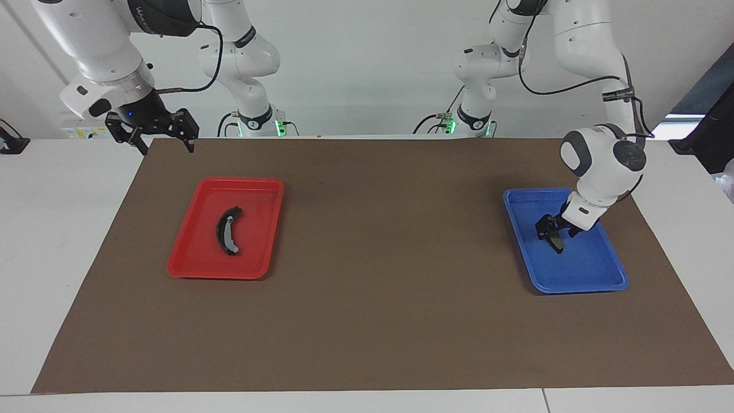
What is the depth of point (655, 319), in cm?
89.6
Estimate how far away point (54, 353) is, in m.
0.811
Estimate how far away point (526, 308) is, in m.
0.897
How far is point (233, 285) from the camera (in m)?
0.919
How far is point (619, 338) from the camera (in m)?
0.860
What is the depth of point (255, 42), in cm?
105.9
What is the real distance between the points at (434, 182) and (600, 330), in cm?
59.0
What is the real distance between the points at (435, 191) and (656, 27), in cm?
144.1
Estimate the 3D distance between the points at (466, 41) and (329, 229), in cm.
116.6
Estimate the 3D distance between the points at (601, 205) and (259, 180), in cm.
92.4
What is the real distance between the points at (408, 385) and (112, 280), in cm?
79.7
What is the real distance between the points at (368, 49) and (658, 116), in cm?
175.1
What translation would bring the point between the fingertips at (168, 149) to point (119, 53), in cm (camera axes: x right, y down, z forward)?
5.3, -10.4, -22.1
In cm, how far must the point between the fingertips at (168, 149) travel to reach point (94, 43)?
27.8
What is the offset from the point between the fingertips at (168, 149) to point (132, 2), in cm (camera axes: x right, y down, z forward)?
7.4, -17.7, -22.3
